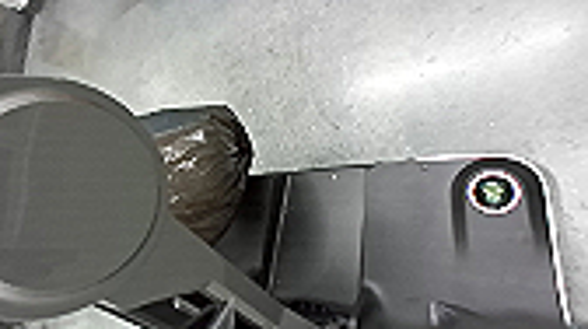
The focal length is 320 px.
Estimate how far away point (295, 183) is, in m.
0.64
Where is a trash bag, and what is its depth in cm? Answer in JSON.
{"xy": [204, 148], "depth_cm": 45.0}
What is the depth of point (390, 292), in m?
0.43
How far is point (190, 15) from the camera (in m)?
1.36
